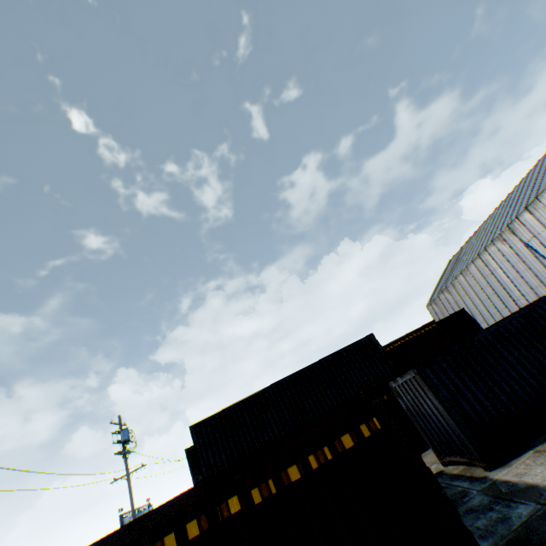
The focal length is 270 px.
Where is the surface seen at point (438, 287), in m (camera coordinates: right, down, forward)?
(30.23, 2.73, 50.00)

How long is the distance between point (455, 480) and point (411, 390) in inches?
101

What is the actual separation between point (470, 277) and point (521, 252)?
8.47 m

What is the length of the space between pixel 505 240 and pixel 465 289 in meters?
10.1

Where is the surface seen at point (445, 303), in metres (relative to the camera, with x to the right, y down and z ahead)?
(28.73, 5.04, 45.41)

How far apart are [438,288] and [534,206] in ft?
72.6

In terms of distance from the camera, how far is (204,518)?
3.63m

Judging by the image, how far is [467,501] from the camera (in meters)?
6.58

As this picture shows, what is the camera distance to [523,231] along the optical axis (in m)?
30.7

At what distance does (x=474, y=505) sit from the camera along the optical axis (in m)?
6.26

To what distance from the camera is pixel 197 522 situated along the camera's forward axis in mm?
3596

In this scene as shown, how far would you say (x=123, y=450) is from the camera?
18.4m

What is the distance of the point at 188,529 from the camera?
11.7 ft

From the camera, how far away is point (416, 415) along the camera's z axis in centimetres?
989

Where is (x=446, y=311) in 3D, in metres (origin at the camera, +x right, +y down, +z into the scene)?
(28.99, 6.48, 45.59)

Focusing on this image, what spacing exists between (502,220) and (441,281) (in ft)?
58.7

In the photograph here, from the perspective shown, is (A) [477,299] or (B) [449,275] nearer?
(A) [477,299]

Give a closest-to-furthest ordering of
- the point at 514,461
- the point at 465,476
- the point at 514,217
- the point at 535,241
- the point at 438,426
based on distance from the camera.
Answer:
the point at 514,461
the point at 465,476
the point at 438,426
the point at 535,241
the point at 514,217

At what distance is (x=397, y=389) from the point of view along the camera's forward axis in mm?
10461

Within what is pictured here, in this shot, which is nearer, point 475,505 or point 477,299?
point 475,505

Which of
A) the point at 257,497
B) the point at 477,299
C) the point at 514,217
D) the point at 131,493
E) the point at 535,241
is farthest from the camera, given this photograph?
the point at 477,299

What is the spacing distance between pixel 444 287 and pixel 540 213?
18.4 metres

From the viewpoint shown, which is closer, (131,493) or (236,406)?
(236,406)
